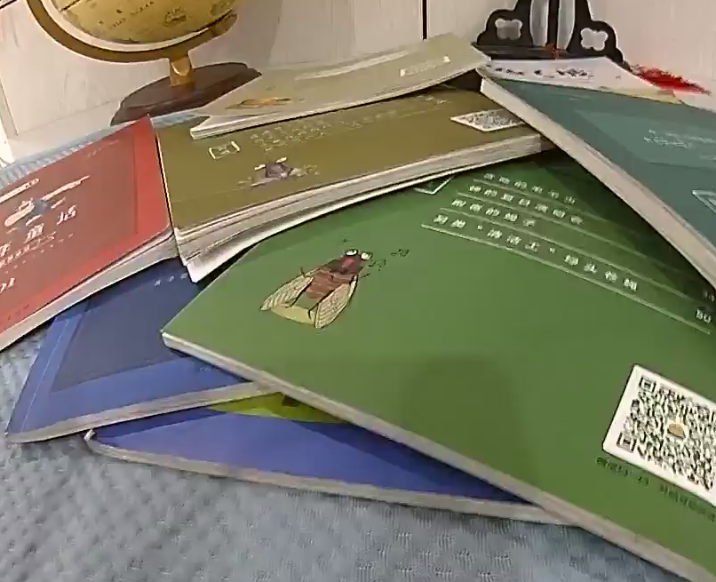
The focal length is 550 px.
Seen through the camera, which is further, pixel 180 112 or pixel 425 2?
pixel 425 2

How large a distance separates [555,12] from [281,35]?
258mm

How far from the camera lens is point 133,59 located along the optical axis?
419 mm

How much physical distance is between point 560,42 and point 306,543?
0.505 m

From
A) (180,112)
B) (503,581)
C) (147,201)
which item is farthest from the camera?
(180,112)

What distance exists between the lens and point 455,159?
19.5 centimetres

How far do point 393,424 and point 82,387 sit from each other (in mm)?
89

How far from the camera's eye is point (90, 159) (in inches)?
12.22

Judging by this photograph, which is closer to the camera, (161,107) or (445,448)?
(445,448)

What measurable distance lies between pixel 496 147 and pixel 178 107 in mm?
291

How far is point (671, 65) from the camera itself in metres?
0.483

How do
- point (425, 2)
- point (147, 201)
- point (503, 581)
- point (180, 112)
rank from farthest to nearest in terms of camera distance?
1. point (425, 2)
2. point (180, 112)
3. point (147, 201)
4. point (503, 581)

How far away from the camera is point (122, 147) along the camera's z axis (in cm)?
30.9

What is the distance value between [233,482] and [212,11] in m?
0.394

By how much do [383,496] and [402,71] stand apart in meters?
0.255

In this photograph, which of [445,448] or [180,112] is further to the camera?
[180,112]

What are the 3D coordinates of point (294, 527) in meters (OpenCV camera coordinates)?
(-0.014, 0.047, 0.104)

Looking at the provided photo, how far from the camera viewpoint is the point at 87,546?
10.2 cm

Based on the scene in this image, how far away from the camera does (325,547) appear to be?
9.9 centimetres

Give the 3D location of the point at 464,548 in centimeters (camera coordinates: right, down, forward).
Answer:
(2.0, 4.9, 9.5)

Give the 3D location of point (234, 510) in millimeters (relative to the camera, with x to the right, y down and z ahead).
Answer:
(-27, 45, 109)

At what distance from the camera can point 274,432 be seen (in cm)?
12.1

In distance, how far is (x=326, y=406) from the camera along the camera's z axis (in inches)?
4.53
